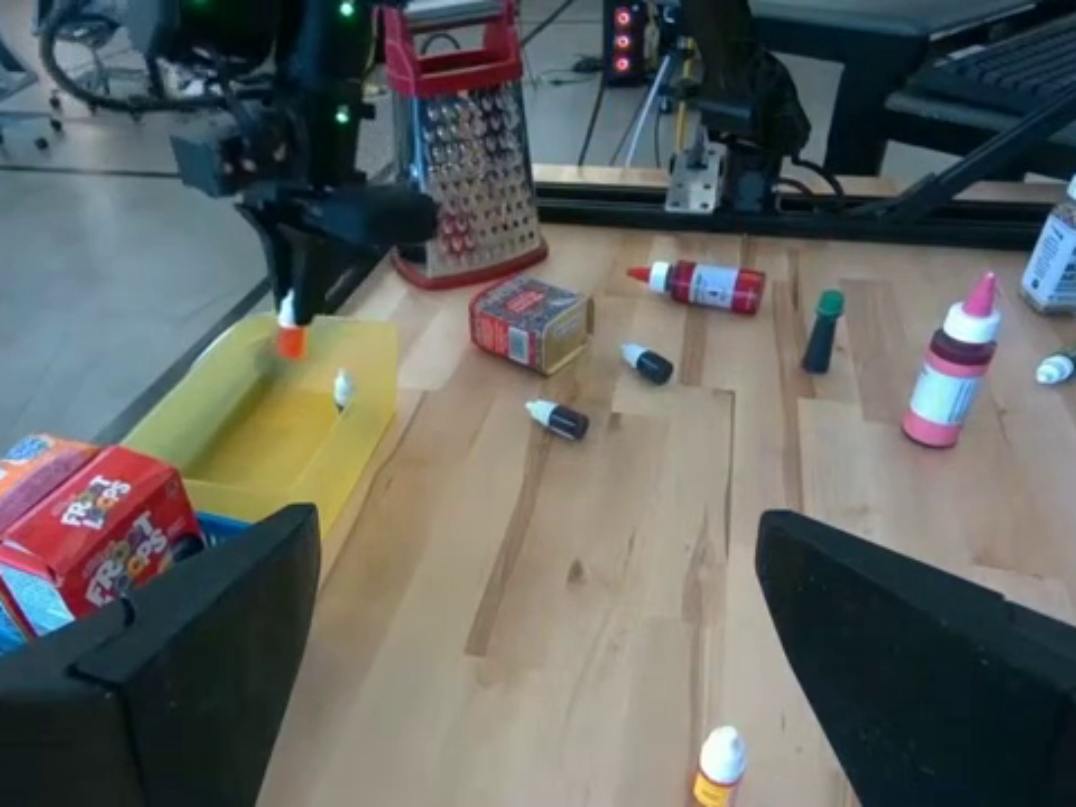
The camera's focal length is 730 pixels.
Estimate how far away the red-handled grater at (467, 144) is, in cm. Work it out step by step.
Actual span ≈ 10.1 cm
Opposite edges: (400, 148), (526, 141)
Span in pixels = sqrt((526 - 400)^2 + (148 - 141)^2) = 126 px
Depth = focal length * actual span / span in pixels = 730 * 10.1 / 126 = 58.5 cm
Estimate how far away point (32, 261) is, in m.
2.359
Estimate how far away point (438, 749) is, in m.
0.321
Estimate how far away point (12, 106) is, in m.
3.486
